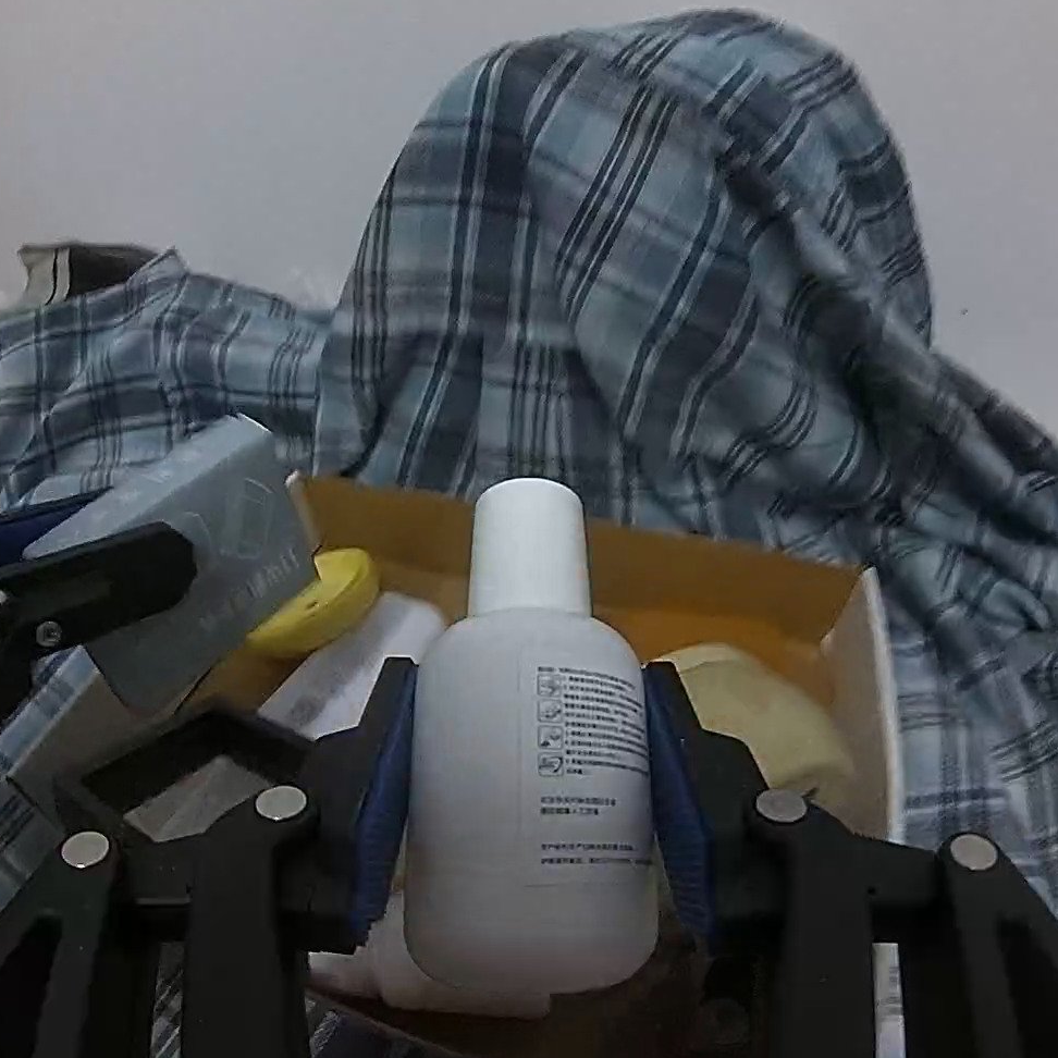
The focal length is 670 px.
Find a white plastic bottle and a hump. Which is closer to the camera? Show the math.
White plastic bottle: at (532, 738), depth ≈ 8.9 cm
Hump: at (634, 270), depth ≈ 23.1 cm
Depths: 8.9 < 23.1
Closer to the camera: white plastic bottle
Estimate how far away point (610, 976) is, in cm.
7.4
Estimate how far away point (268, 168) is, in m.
0.410
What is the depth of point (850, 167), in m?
0.213
